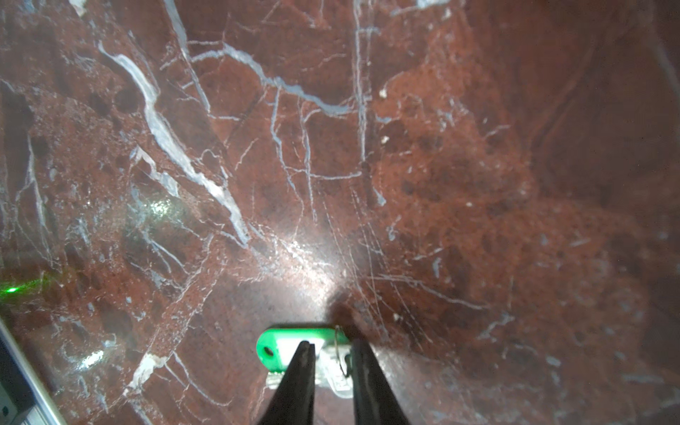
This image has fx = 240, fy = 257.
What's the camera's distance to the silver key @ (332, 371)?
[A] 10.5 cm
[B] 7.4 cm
A
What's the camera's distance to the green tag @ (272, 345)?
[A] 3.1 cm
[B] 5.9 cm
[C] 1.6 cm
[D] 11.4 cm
D
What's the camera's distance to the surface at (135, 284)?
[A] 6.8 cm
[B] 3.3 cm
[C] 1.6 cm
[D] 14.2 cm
D
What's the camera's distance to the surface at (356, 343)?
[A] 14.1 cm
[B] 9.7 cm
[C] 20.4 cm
B
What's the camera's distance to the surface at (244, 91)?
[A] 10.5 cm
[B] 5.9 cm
A
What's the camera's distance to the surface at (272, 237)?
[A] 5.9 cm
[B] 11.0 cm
B
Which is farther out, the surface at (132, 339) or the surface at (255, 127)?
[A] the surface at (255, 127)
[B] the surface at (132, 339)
B
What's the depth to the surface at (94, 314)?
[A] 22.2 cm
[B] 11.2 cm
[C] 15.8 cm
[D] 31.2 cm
C
